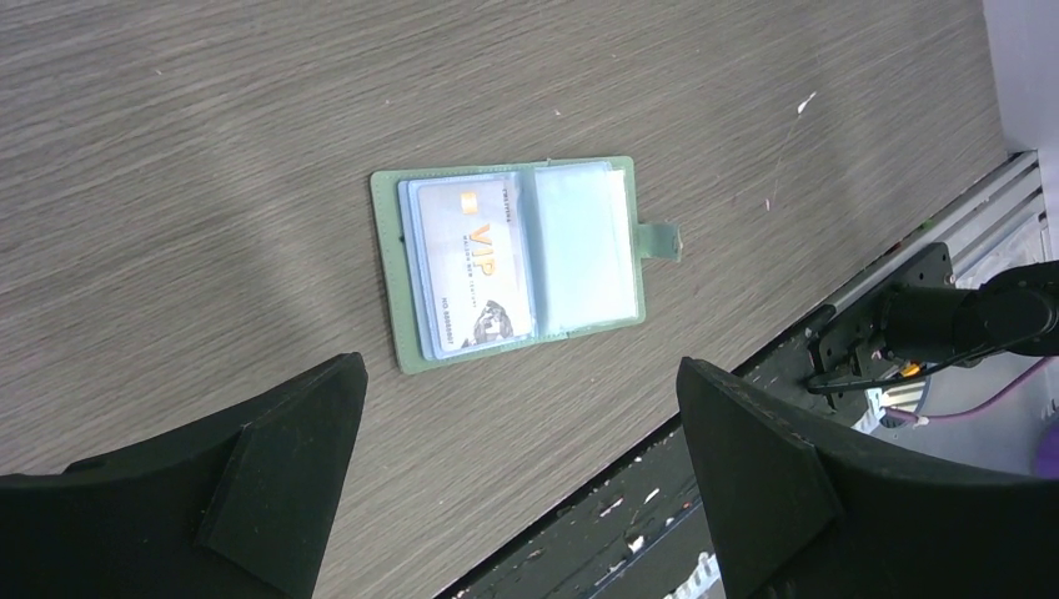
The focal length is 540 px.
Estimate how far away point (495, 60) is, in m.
0.296
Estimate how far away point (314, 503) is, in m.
0.115
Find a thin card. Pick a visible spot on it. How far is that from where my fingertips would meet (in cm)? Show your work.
Where the fingertips would meet: pixel (518, 367), depth ≈ 14.9 cm
Thin card: pixel (480, 293), depth ≈ 29.0 cm
Ahead = object depth − fingertip depth = 29.0 − 14.9 = 14.1 cm
Right of the fingertips ≈ -2.3 cm
Down from the fingertips ≈ -2.2 cm
Straight-line distance = √(ahead² + right² + down²) = √(14.1² + (-2.3)² + (-2.2)²) = 14.5 cm
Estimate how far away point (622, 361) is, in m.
0.348
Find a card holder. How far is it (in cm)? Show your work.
Pixel: (516, 243)
Opposite edges: (517, 164), (544, 340)
Size in pixels = √((544 − 517)² + (340 − 164)²) = 178 px
True size ≈ 10.0 cm
Distance from the camera = focal length × true size / size in pixels = 540 × 10.0 / 178 = 30.3 cm
